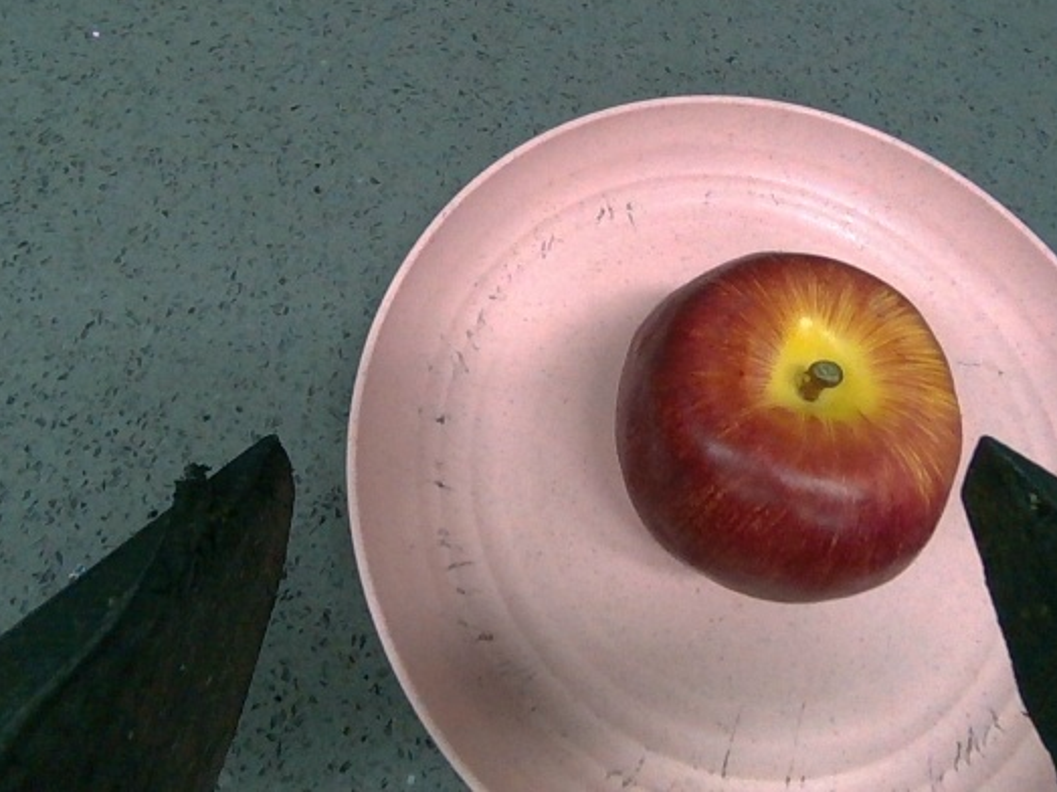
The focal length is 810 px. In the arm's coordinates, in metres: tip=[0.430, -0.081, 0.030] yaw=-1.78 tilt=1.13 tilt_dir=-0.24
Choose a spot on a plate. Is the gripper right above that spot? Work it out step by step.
Plate: at (560, 655)
Going straight down, the gripper lands at: (537, 665)
Offset right in the image ≈ 0.006 m
Offset up in the image ≈ 0.003 m
Image right, in the arm's axes = (cos(yaw), sin(yaw)) = (cos(-1.78), sin(-1.78)) = (-0.208, -0.978)
Image up, in the arm's axes = (-sin(yaw), cos(yaw)) = (0.978, -0.208)
Move = offset right × image right + offset up × image up = 0.006 × (-0.208, -0.978) + 0.003 × (0.978, -0.208) = (0.002, -0.006) m
New position = tip + move = (0.430, -0.081) + (0.002, -0.006) = (0.432, -0.087) m
Distance to move = √(0.002² + (-0.006)²) = 0.006 m
Lined up (within 0.02 m)? 0.006 < 0.02, so yes
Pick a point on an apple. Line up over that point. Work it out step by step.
Apple: at (791, 433)
Going straight down, the gripper lands at: (537, 665)
Offset right in the image ≈ 0.045 m
Offset up in the image ≈ 0.031 m
Image right, in the arm's axes = (cos(yaw), sin(yaw)) = (cos(-1.78), sin(-1.78)) = (-0.208, -0.978)
Image up, in the arm's axes = (-sin(yaw), cos(yaw)) = (0.978, -0.208)
Move = offset right × image right + offset up × image up = 0.045 × (-0.208, -0.978) + 0.031 × (0.978, -0.208) = (0.021, -0.050) m
New position = tip + move = (0.430, -0.081) + (0.021, -0.050) = (0.451, -0.131) m
Distance to move = √(0.021² + (-0.050)²) = 0.054 m
Lined up to begin with (within 0.02 m)? 0.054 ≥ 0.02, so no
